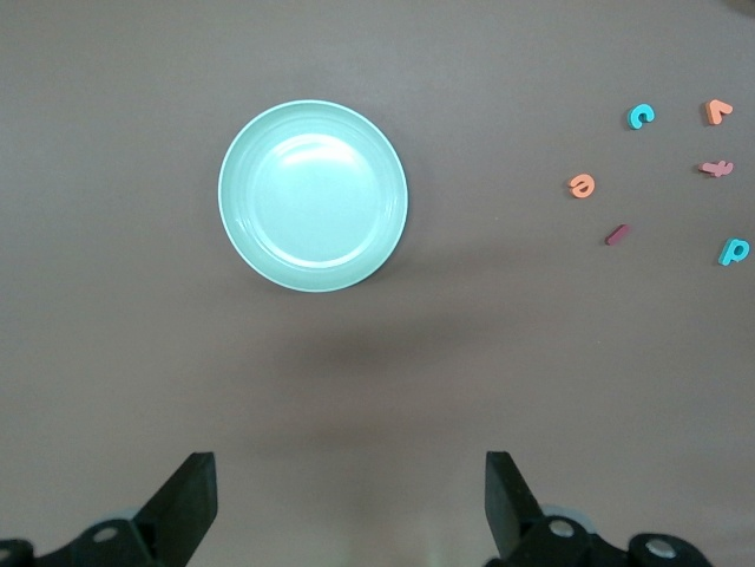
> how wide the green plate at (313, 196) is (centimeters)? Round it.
~20 centimeters
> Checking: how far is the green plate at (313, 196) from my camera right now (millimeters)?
~495 millimeters
